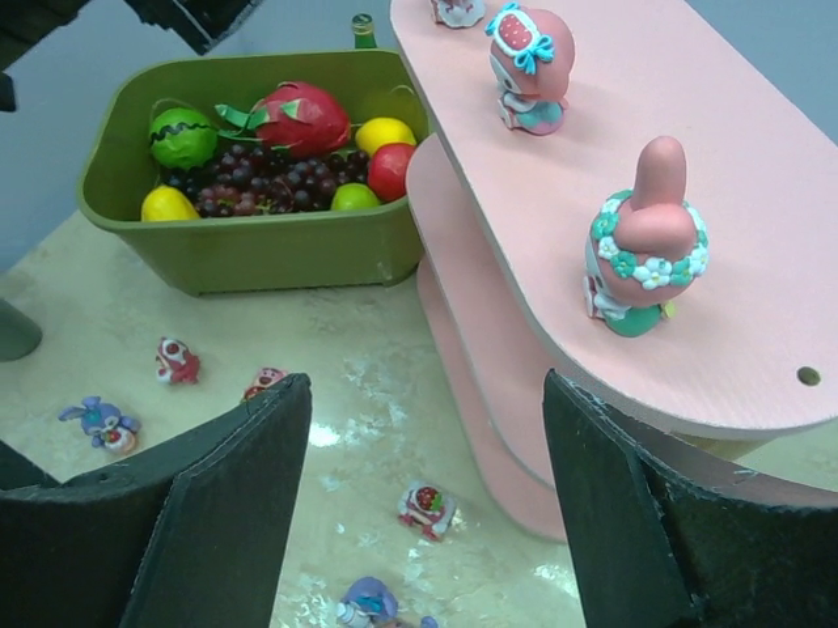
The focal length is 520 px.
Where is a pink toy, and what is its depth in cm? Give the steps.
Location: (533, 46)
Edge pixels: (492, 68), (571, 68)
Size in pixels = 571 − 492 = 79 px
Actual size ≈ 3.8 cm
Depth = focal length × actual size / size in pixels = 520 × 3.8 / 79 = 25.0 cm
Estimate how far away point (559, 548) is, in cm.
50.1
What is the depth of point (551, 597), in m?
0.480
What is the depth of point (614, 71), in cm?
29.7
